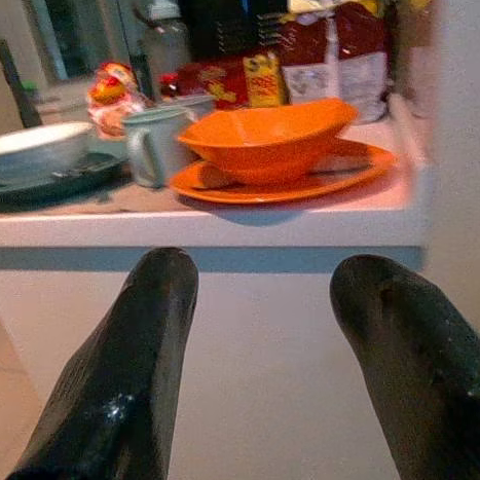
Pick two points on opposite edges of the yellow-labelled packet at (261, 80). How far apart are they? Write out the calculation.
Actual size ≈ 5.3 cm
Edges: (246, 83), (279, 77)
Apparent size = √((279 − 246)² + (83 − 77)²) = 34 px
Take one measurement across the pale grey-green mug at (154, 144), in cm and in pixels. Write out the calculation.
Actual size ≈ 6.4 cm
Edges: (125, 142), (184, 148)
Apparent size = √((184 − 125)² + (148 − 142)²) = 59 px
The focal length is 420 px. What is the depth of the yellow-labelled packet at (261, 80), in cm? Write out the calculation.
Distance = focal length × actual size / apparent size = 420 × 5.3 / 34 = 65.5 cm
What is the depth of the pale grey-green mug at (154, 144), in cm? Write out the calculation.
Distance = focal length × actual size / apparent size = 420 × 6.4 / 59 = 45.6 cm
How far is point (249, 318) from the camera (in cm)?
43.1
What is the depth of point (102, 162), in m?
0.55
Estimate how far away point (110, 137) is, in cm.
74.7
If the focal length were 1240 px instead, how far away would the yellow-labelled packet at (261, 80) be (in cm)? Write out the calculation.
Distance = focal length × actual size / apparent size = 1240 × 5.3 / 34 = 193.3 cm
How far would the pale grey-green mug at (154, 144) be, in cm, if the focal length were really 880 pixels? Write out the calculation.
Distance = focal length × actual size / apparent size = 880 × 6.4 / 59 = 95.5 cm
